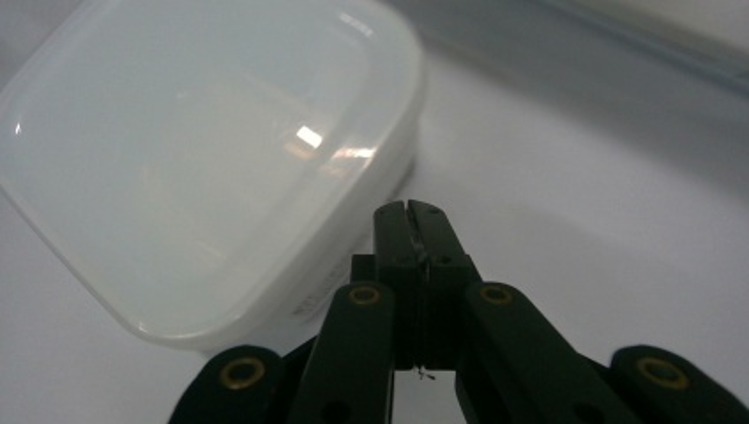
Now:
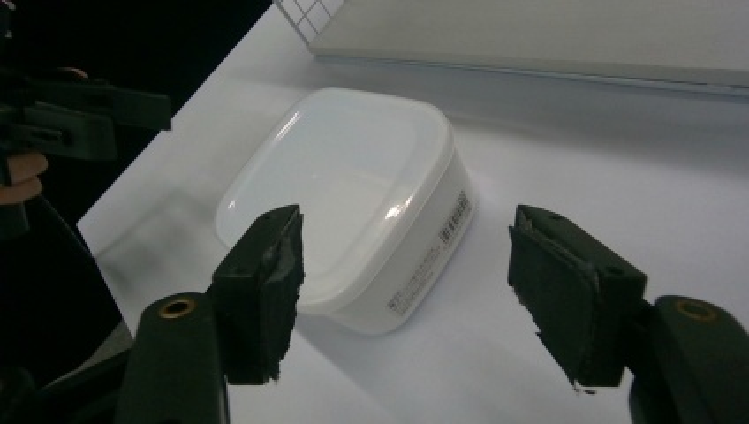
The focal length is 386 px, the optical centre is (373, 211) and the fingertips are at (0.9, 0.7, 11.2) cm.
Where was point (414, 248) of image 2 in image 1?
[341, 241]
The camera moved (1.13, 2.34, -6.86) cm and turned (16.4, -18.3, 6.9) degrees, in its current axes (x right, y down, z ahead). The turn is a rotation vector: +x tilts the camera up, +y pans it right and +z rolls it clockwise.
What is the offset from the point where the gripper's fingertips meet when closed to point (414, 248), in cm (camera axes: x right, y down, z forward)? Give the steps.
Same point in image 1: (341, 241)
Lens distortion: small
With the camera's turn undone = (341, 241) rotated by (-16.4, 18.3, -6.9) degrees = (480, 357)
Disparity in y = 357 - 248 = 109 px
Pixels from centre = 357 - 211 = 146 px
Depth = (focal length * move down - pixels from centre * move ahead) / disparity = (386 * 2.34 - 146 * (-6.86)) / 109 = (903.24 - (-1001.56)) / 109 = 1904.8 / 109 = 17.5 cm
Right of the camera = (x - centre x) * depth / focal length = (414 - 373) * 17.5 / 386 = 1.9 cm
Down from the camera = (y - centre y) * depth / focal length = (248 - 211) * 17.5 / 386 = 1.7 cm
From the fingertips = (right, down, depth) - fingertips = (1.9, 1.7, 17.5) - (0.9, 0.7, 11.2) = (1.0, 1.0, 6.3) cm
If I closed now, would that point be between the fingertips? no
